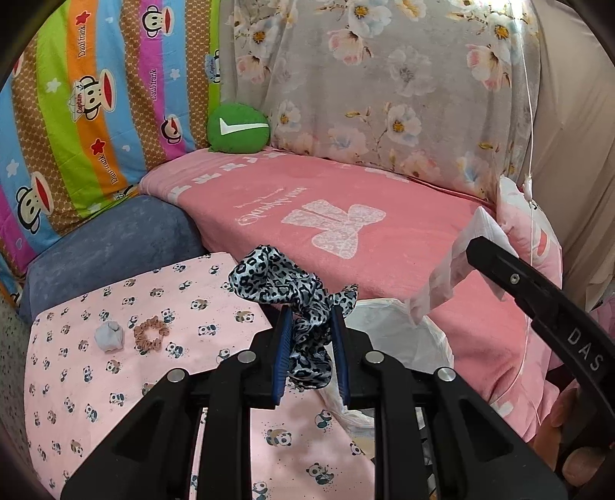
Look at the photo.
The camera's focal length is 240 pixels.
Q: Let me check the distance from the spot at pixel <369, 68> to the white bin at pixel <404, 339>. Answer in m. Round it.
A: 0.95 metres
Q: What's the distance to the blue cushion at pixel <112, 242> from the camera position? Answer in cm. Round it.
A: 57 centimetres
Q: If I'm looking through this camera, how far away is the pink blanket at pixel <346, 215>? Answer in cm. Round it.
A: 64 centimetres
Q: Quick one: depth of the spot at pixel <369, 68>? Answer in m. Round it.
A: 0.71 metres
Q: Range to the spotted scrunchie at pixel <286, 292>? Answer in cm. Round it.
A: 11 centimetres
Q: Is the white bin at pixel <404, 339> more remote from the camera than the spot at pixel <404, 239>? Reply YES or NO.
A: NO
